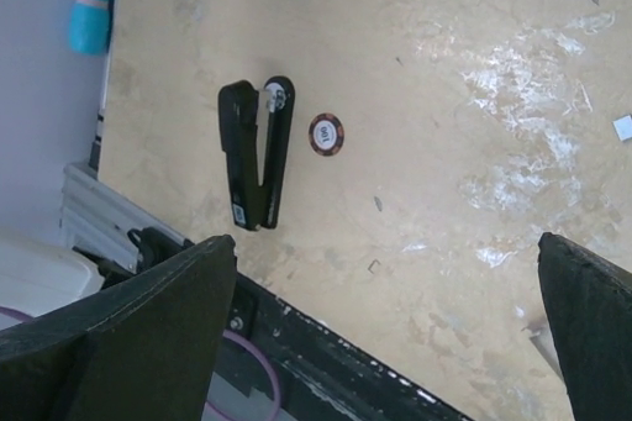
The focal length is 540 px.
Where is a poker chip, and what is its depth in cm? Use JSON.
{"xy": [325, 130], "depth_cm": 50.0}
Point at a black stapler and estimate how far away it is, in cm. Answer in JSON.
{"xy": [256, 195], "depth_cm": 51.9}
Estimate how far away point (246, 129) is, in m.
0.48
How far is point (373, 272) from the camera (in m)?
0.49
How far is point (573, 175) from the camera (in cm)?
38.5
